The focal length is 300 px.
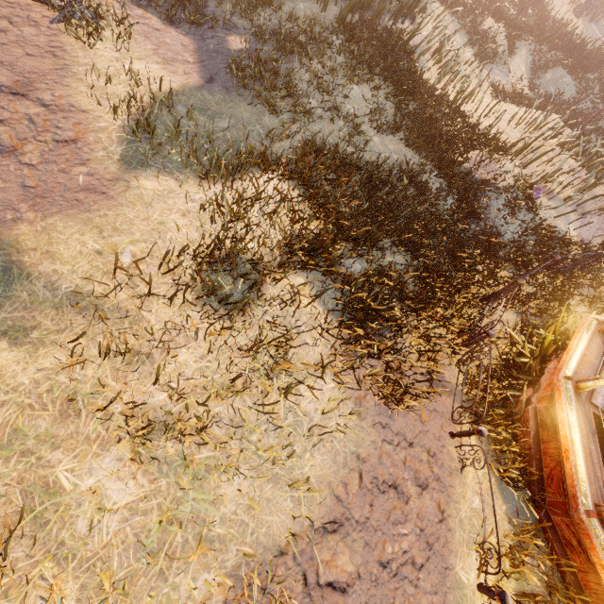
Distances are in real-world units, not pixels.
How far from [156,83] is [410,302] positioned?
6.45 m

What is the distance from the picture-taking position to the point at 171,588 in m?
2.82

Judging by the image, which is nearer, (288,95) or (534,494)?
(534,494)

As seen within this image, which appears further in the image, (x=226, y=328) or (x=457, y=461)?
(x=457, y=461)

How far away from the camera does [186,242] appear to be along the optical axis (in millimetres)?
4492

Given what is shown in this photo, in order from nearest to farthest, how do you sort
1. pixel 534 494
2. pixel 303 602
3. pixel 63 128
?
pixel 303 602
pixel 63 128
pixel 534 494

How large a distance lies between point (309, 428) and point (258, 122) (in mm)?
6023

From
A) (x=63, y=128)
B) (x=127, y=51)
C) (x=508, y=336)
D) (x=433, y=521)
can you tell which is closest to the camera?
(x=433, y=521)

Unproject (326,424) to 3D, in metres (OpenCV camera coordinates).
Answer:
(0.33, 1.68, 4.14)

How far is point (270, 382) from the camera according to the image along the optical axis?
401 centimetres

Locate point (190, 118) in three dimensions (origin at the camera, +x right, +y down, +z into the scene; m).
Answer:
(-2.07, -3.40, 5.59)

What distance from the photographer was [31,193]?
4.13 meters

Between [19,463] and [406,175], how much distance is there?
8.82 metres

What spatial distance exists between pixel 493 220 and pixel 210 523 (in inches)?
416

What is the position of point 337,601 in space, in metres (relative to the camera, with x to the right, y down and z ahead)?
(0.39, 3.31, 3.34)

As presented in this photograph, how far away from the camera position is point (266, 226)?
4.69 m

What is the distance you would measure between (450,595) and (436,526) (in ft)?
2.35

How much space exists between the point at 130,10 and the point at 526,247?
12.0 m

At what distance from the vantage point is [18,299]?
3.49 m

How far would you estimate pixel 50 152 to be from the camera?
14.8 feet

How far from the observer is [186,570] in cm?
291

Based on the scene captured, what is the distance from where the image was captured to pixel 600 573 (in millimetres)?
4031

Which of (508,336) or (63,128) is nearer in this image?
(63,128)
